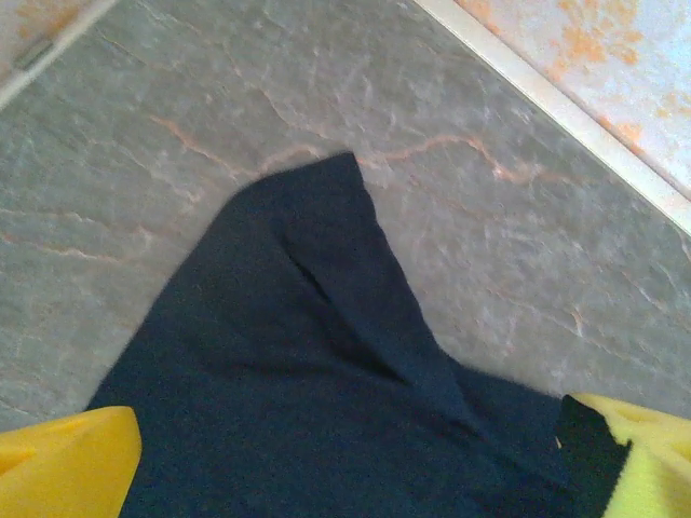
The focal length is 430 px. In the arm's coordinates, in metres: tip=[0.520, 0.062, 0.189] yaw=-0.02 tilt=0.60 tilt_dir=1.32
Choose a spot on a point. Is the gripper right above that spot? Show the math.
Point: at (303, 357)
Going straight down, the gripper lands at: (307, 354)
Offset right in the picture ≈ -0.002 m
Offset up in the picture ≈ -0.002 m
Picture right, in the arm's axes = (cos(yaw), sin(yaw)) = (cos(-0.02), sin(-0.02)) = (1.000, -0.020)
Picture up, in the arm's axes = (-sin(yaw), cos(yaw)) = (0.020, 1.000)
Move = offset right × picture right + offset up × picture up = -0.002 × (1.000, -0.020) + (-0.002) × (0.020, 1.000) = (-0.002, -0.002) m
Target = tip + move = (0.520, 0.062) + (-0.002, -0.002) = (0.518, 0.060) m
Distance to move = √((-0.002)² + (-0.002)²) = 0.003 m
Lined up (within 0.02 m)? 0.003 < 0.02, so yes
